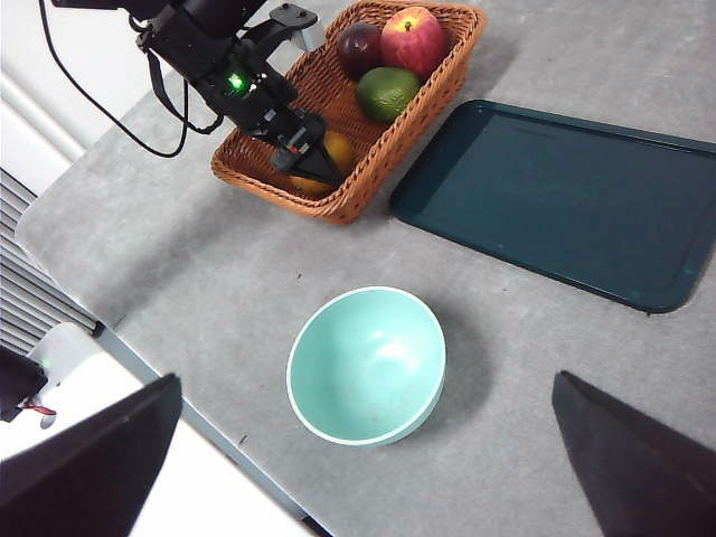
(1) If the end effector travels 150 mm straight along where it's pointed, does it stop short of the bowl seen at x=368, y=366?
Solution: yes
